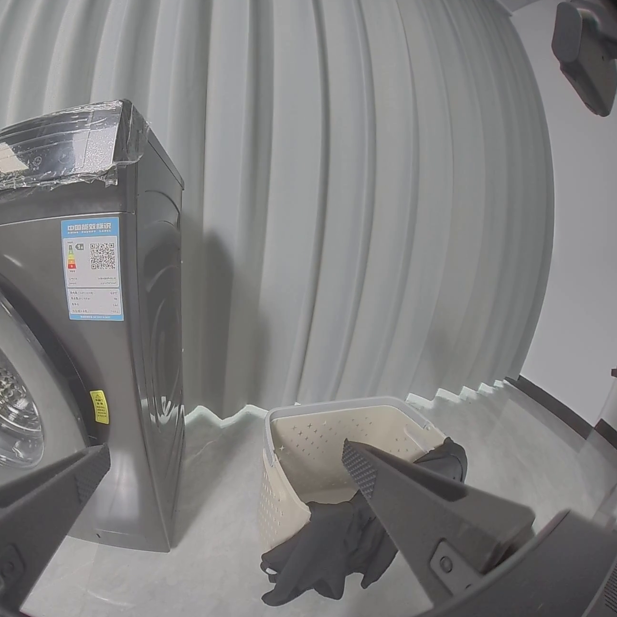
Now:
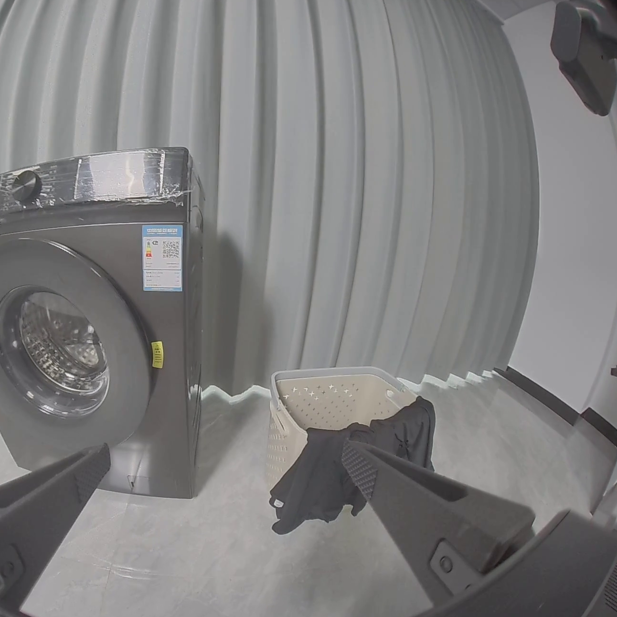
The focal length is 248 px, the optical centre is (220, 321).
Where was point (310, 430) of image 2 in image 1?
[312, 504]
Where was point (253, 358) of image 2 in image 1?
[247, 377]
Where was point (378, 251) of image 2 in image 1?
[392, 253]
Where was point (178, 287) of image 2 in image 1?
[117, 314]
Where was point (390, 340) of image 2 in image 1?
[402, 353]
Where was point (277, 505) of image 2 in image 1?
[270, 572]
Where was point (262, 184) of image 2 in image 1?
[256, 172]
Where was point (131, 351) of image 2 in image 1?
[55, 405]
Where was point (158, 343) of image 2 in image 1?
[98, 392]
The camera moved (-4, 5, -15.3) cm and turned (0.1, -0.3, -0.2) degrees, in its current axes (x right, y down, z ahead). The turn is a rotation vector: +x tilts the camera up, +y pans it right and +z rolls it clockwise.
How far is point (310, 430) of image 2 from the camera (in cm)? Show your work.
Match in image 1: (312, 504)
Lens distortion: too large to triangulate
Depth by eye ≈ 43.8 cm
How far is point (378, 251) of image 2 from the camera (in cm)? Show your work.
Match in image 1: (392, 253)
Lens distortion: too large to triangulate
Depth by eye ≈ 93.2 cm
